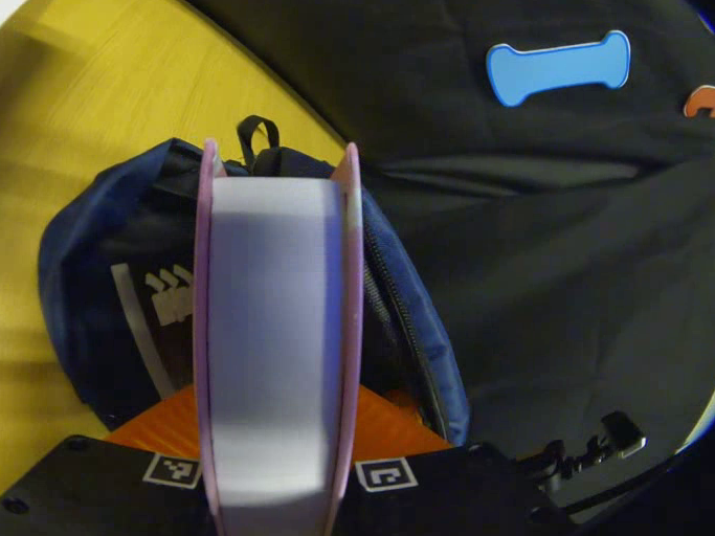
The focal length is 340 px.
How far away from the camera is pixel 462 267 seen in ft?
2.14

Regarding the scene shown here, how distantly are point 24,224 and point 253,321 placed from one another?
0.23 m

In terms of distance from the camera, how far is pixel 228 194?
0.07m

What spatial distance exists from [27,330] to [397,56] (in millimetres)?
537

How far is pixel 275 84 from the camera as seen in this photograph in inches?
18.17

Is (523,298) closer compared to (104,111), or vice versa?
(104,111)

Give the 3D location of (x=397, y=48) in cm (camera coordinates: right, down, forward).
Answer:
(7.3, -32.4, 35.7)

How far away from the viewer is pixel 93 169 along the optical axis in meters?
0.20

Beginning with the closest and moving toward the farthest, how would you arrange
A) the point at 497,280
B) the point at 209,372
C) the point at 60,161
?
the point at 209,372 < the point at 60,161 < the point at 497,280

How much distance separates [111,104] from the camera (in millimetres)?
210

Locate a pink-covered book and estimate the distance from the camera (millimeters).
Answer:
(273, 293), 75 millimeters

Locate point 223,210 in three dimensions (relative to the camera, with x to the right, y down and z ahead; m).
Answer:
(-0.031, -0.015, 0.072)

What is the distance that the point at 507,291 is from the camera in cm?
69.1

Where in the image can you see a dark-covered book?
(156, 305)

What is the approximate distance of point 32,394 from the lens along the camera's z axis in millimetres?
143

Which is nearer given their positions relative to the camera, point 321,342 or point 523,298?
point 321,342

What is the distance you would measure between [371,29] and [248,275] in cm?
41.9

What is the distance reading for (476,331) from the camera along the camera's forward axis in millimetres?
813

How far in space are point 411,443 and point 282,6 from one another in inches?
18.27
